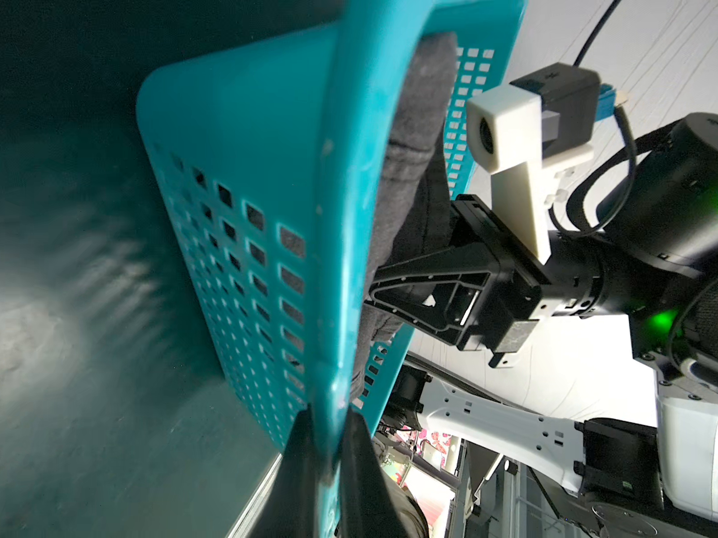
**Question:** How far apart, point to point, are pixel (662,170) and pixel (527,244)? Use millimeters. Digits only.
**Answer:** 80

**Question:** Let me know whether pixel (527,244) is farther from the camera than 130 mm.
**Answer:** Yes.

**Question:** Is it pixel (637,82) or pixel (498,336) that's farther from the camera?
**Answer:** pixel (637,82)

